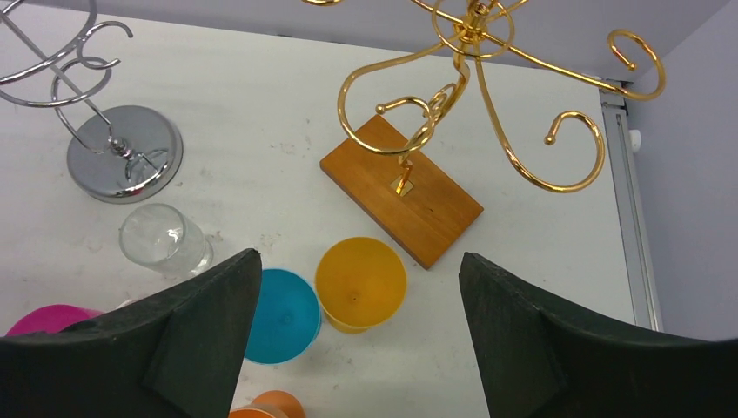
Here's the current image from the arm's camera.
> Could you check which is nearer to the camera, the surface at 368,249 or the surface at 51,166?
The surface at 368,249
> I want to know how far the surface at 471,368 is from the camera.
~0.479 m
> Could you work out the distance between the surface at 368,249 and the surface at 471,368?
~0.238 m
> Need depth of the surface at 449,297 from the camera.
~0.507 m
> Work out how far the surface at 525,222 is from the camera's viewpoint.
~0.552 m
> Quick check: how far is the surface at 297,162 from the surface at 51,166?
~0.340 m
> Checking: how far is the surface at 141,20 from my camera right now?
~0.611 m
